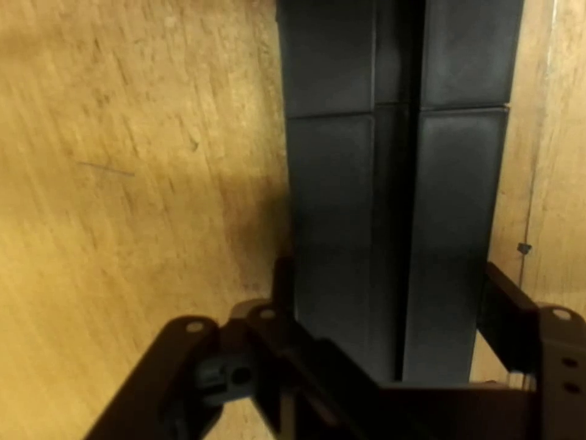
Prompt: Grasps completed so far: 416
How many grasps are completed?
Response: So far, 416 grasps have been completed.

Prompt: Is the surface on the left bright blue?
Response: No, it's yellowish-brown wood.

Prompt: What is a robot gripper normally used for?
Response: Grasping and moving objects.

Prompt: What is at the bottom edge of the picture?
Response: It is the black gripper holding the camera's view from below.

Prompt: Is the surface at (86, 409) at a shallower depth than the long grooved matte-black board at (389, 238)?
Response: nope

